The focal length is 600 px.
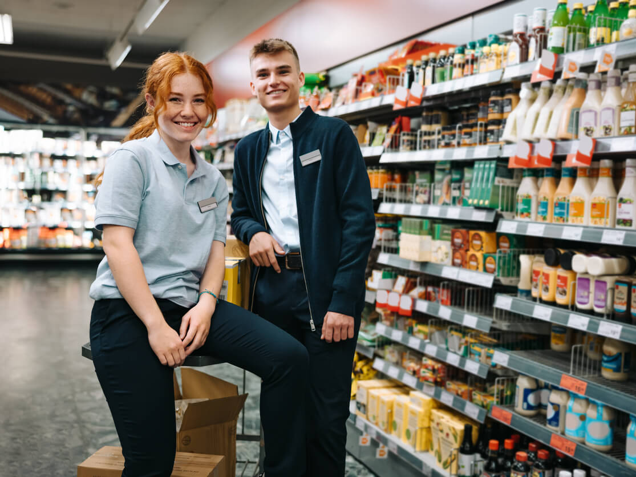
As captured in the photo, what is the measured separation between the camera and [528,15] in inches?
117

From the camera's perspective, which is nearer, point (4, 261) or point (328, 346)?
point (328, 346)

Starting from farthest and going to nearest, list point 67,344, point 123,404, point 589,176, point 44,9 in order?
point 44,9 > point 67,344 > point 589,176 > point 123,404

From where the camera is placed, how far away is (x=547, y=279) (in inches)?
101

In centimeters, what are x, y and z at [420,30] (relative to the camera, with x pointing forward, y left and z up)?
(383, -65, 132)

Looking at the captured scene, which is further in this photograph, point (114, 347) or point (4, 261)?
point (4, 261)

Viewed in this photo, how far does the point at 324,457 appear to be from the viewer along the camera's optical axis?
6.69 ft

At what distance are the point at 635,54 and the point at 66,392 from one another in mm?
3967

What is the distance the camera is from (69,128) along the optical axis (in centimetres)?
1175

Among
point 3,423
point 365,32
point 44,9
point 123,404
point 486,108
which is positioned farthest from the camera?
point 44,9

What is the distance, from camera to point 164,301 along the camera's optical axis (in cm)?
171

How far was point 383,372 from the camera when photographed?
3760 millimetres

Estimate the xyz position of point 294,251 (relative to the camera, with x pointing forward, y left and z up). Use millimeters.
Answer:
(2109, 84, -45)

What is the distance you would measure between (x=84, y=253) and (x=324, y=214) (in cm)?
1051

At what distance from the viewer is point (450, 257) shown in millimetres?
3109

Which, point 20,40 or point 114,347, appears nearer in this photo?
point 114,347

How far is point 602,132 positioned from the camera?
2.30 meters

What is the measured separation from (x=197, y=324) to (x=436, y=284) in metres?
2.10

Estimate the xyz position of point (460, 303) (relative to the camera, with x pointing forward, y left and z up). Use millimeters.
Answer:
(3297, -780, -354)

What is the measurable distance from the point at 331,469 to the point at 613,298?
49.7 inches

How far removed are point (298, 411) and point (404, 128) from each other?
2.15 m

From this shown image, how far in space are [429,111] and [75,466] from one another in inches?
105

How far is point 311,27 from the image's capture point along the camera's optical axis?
549cm
